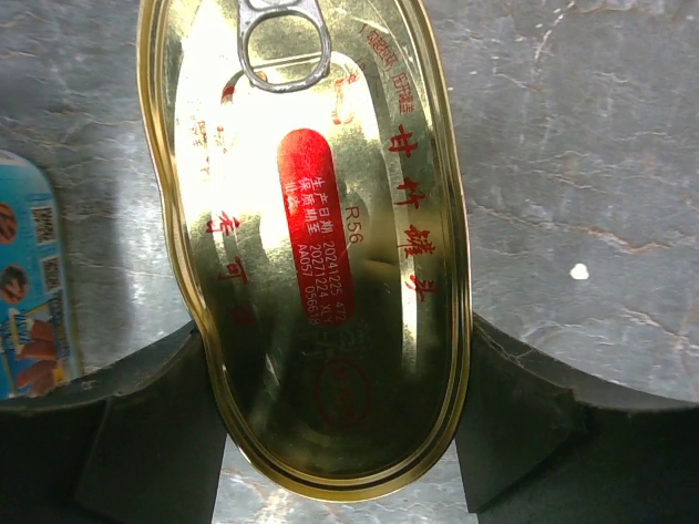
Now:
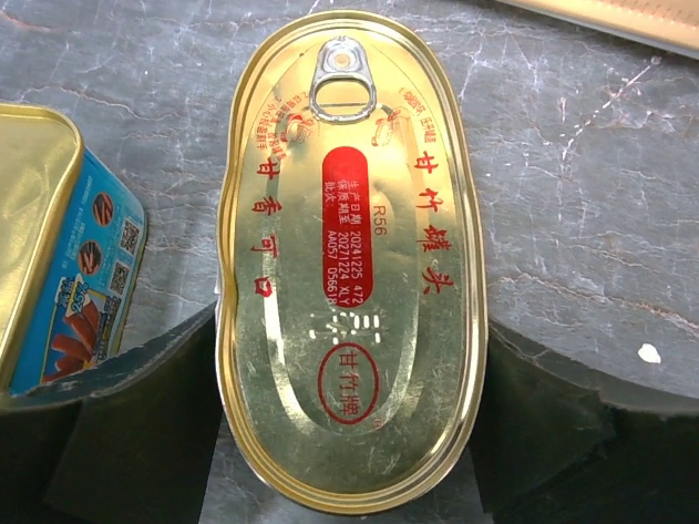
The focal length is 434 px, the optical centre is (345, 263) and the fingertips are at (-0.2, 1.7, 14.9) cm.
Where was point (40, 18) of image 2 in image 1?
out of view
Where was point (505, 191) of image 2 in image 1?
[468, 109]
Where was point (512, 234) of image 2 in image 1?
[471, 163]
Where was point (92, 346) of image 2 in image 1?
[54, 353]
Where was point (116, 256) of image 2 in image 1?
[39, 257]
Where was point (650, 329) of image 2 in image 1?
[585, 249]
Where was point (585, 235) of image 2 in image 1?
[544, 158]
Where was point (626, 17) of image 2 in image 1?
out of view
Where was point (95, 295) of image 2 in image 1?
[36, 311]
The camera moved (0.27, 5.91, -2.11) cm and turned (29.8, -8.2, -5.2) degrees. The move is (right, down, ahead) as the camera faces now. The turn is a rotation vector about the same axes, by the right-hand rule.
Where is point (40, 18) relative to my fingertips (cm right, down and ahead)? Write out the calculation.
Same point in image 1: out of view, so can't triangulate
Depth by eye ≈ 20.5 cm
Right of the camera ≈ -14.6 cm
Down from the camera ≈ -11.7 cm
Offset = (right, down, depth) - fingertips = (-14.6, -11.7, 20.5) - (-0.2, 1.7, 14.9) = (-14.4, -13.4, 5.6) cm
Between the fingers? no
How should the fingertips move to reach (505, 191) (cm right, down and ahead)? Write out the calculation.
Same point in image 1: (468, 109)
Lens distortion: small
Corrected for the turn = (468, 109) rotated by (-29.8, 8.2, 5.2) degrees = (537, 355)
Shift in y = 355 - 191 = 164 px
Pixels from centre = 355 - 263 = 92 px
Depth = (focal length × move down - pixels from centre × move ahead) / shift = (434 × 5.91 - 92 × (-2.11)) / 164 = (2564.94 - (-194.12)) / 164 = 2759.06 / 164 = 16.8 cm
Right of the camera = (x - centre x) × depth / focal length = (505 - 345) × 16.8 / 434 = 6.2 cm
Down from the camera = (y - centre y) × depth / focal length = (191 - 263) × 16.8 / 434 = -2.8 cm
Offset = (right, down, depth) - fingertips = (6.2, -2.8, 16.8) - (-0.2, 1.7, 14.9) = (6.4, -4.5, 1.9) cm
Between the fingers? no
